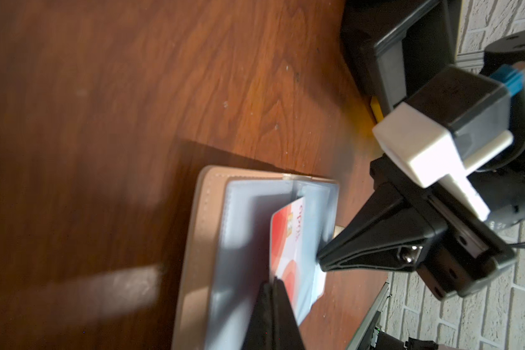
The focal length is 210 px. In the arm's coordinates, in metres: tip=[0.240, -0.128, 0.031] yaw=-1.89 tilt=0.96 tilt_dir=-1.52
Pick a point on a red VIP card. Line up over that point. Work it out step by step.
Red VIP card: pixel (287, 219)
Going straight down, the gripper lands at: (248, 270)
Gap right in the picture ≈ 0.032 m
Gap up in the picture ≈ 0.015 m
Picture right, in the arm's axes = (cos(yaw), sin(yaw)) = (cos(-1.89), sin(-1.89)) = (-0.314, -0.949)
Picture up, in the arm's axes = (-sin(yaw), cos(yaw)) = (0.949, -0.314)
Move = gap right × picture right + gap up × picture up = 0.032 × (-0.314, -0.949) + 0.015 × (0.949, -0.314) = (0.004, -0.035) m
Target = tip + move = (0.240, -0.128) + (0.004, -0.035) = (0.244, -0.163) m
Distance to move = √(0.004² + (-0.035)²) = 0.035 m
Already lined up (within 0.02 m)? 0.035 ≥ 0.02, so no
